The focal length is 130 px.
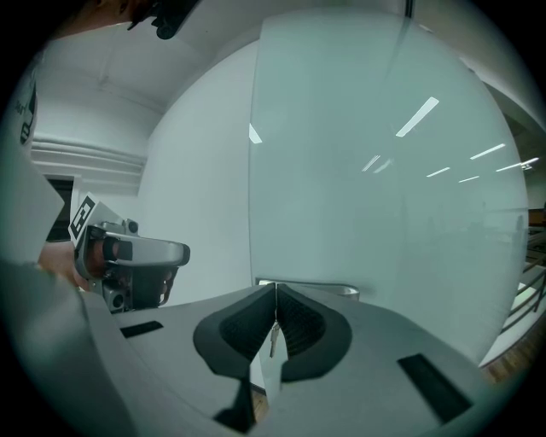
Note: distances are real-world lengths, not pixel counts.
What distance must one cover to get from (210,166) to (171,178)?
0.657 feet

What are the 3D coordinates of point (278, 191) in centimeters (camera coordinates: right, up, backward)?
(0.8, 4.4, -20.6)

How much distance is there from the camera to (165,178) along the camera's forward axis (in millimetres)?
363

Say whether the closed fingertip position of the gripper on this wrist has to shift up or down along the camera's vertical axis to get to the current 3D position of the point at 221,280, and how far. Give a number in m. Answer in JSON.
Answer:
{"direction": "down", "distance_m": 0.080}

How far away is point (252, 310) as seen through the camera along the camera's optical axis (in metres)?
0.067

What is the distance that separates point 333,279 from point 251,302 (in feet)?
0.509

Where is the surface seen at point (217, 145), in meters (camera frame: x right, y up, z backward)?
(-0.132, 0.172, -0.264)

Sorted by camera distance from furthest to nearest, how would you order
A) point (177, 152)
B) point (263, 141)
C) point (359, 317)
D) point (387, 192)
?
point (177, 152) → point (263, 141) → point (387, 192) → point (359, 317)

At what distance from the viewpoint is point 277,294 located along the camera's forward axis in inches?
3.74

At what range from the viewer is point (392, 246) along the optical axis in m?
0.147

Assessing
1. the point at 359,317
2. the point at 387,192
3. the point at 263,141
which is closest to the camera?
the point at 359,317

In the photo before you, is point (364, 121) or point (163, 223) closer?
point (364, 121)

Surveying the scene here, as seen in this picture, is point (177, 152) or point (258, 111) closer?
point (258, 111)

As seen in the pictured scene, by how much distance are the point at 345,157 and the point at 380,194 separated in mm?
75

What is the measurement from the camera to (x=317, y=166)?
186 mm

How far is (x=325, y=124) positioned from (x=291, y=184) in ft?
0.408

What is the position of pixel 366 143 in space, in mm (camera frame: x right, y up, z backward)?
(145, 118, -159)

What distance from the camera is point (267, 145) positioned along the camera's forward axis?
215 millimetres

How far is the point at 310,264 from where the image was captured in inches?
7.38

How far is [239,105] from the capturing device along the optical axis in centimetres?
25.0

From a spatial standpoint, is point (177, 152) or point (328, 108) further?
point (177, 152)

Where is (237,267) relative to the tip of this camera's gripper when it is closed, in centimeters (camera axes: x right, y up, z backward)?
(-6.2, -4.0, -12.6)

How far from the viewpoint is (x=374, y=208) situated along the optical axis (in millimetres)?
158

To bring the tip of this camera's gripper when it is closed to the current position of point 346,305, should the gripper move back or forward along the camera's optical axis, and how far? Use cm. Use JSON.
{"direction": "back", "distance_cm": 5.1}

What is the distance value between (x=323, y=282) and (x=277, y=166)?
200mm

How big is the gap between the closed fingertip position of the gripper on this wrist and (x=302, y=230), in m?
0.106

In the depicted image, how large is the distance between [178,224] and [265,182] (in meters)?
0.281
